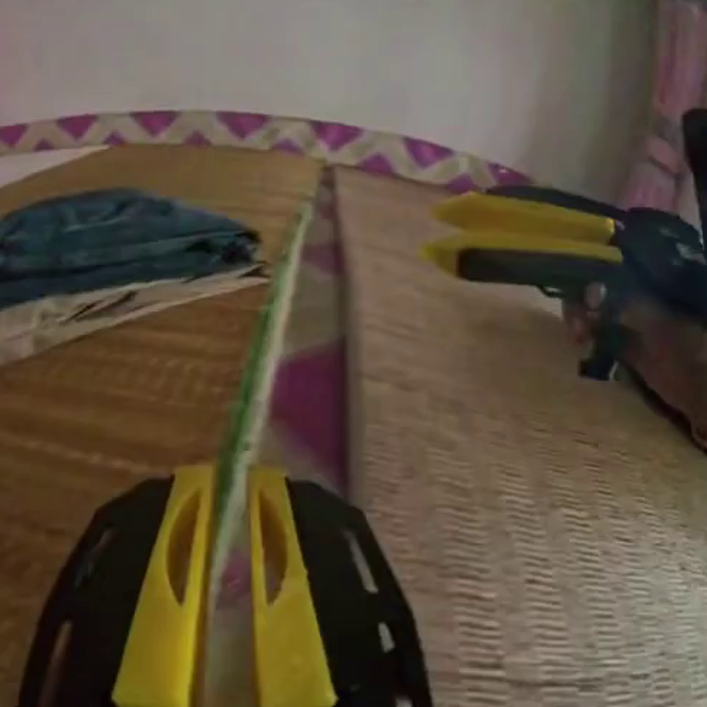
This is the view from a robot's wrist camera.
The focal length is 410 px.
the point at <391, 325> vs the point at <467, 538>, which is further away
(A) the point at <391, 325> (B) the point at <467, 538>
-> A
Work out how far the point at <431, 409> is from the point at <467, 538>.
(A) 146 millimetres (B) 82 millimetres
-> A
Of the point at <52, 174> and the point at <431, 409>, which one is farther from the camera?
(A) the point at <431, 409> (B) the point at <52, 174>
-> B
Seen from the camera, which is farther off, the point at <497, 177> or the point at <120, 177>?
(A) the point at <497, 177> (B) the point at <120, 177>
-> A
